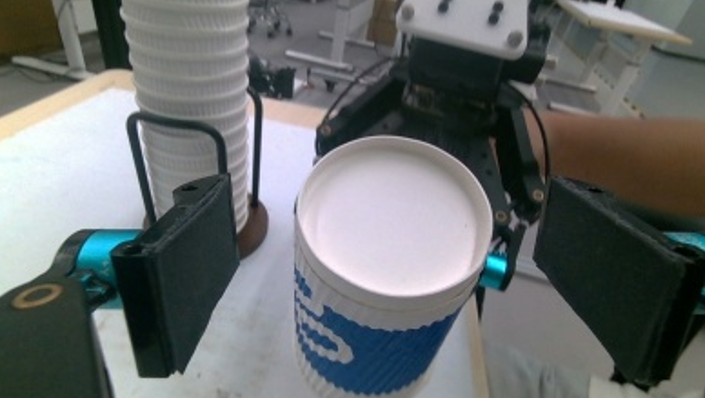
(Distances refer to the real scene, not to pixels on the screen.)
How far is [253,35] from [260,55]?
18.50 inches

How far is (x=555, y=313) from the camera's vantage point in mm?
1125

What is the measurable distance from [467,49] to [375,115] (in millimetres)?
60

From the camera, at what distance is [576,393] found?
36.8cm

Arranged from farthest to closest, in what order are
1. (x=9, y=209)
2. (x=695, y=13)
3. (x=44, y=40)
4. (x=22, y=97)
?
(x=695, y=13) > (x=44, y=40) > (x=22, y=97) > (x=9, y=209)

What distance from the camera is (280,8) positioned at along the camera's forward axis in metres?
3.881

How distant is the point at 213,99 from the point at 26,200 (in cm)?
23.7

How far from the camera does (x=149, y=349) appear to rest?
2.68 inches

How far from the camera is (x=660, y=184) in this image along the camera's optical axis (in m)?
0.318

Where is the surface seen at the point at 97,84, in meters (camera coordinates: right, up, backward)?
(-0.398, 0.179, -0.606)

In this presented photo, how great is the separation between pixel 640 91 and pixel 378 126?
13.066 ft

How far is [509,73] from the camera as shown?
180 mm

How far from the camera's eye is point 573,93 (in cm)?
314.7

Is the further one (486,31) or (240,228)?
(240,228)

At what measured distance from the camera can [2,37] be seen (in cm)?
195.3

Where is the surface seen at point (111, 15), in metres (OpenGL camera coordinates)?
(-0.725, 0.553, -1.166)

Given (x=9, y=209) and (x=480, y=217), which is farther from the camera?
(x=9, y=209)

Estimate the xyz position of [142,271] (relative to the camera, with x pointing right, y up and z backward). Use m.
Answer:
(-0.034, -0.012, -0.063)

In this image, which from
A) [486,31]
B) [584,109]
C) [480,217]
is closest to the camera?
[480,217]

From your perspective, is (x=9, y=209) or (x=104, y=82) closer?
(x=9, y=209)

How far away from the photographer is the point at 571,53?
4.293m

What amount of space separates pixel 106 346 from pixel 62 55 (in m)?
2.536

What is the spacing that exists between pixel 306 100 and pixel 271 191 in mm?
1861
